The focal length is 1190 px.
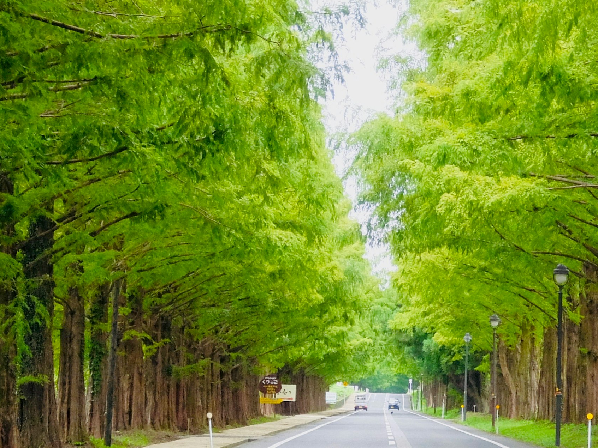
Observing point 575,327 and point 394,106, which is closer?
point 394,106

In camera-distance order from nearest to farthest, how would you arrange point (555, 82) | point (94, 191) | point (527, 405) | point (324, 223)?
point (555, 82), point (94, 191), point (324, 223), point (527, 405)

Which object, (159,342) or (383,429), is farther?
(383,429)

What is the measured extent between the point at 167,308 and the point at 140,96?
27540 mm

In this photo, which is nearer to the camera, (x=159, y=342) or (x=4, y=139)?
(x=4, y=139)

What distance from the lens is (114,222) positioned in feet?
69.1

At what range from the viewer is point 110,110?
14.0m

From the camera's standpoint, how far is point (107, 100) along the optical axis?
534 inches

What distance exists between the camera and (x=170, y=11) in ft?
38.2

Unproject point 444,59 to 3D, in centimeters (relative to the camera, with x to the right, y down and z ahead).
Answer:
(260, -294, 2132)

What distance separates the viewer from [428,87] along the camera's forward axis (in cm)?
2619

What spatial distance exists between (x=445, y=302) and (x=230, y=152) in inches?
1489

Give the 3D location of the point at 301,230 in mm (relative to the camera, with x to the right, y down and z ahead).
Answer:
(73, 152, 27933)

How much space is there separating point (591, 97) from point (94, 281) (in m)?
10.6

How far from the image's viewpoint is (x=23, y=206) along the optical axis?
16.2m

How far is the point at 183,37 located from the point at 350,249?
1504 inches

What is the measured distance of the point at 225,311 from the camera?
44.2 m

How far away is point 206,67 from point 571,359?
127ft

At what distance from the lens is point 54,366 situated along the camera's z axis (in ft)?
85.0

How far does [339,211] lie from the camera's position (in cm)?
3704

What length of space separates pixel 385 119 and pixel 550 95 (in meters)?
13.5

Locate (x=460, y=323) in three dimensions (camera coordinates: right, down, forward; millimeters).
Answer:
(8531, 5277, 62371)

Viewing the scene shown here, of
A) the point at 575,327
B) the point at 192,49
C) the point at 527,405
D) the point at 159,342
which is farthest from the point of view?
the point at 527,405
